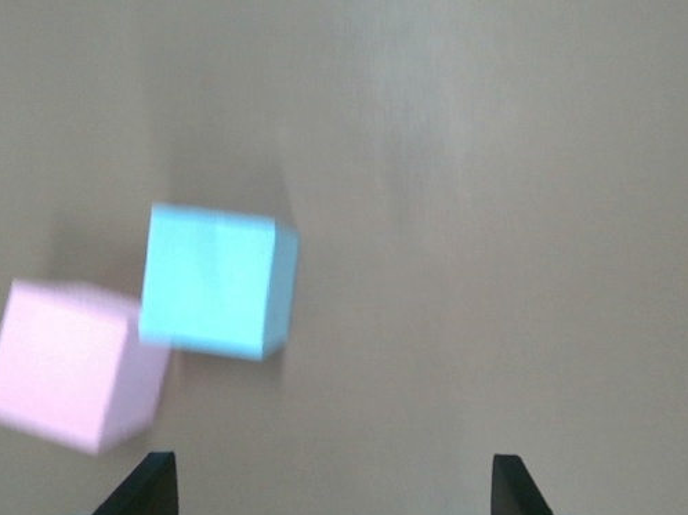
Q1. In this picture, how far from the camera is the light blue block at (216, 280)? I need it in cm.
A1. About 24.8 centimeters

Q2. Q: distance between the point at (655, 144) and the light blue block at (216, 280)? I need it in cm.
A2. About 24.4 centimeters

Q3. How much distance lies between the point at (420, 184) and the point at (597, 392), point to point? I need it in cm.
A3. About 15.2 centimeters

Q4. Please tell me the depth of the point at (597, 392) as seen from the camera. I need it in cm.
A4. About 28.8 centimeters

Q5. In this picture, how far from the camera is the point at (420, 184)? I need it in cm.
A5. About 30.0 centimeters

Q6. Depth of the point at (50, 260) from the viewer? I need it in cm.
A6. About 32.0 centimeters

Q7. The point at (390, 213) closer than 50 centimeters to the lens? (yes/no)
A7. Yes

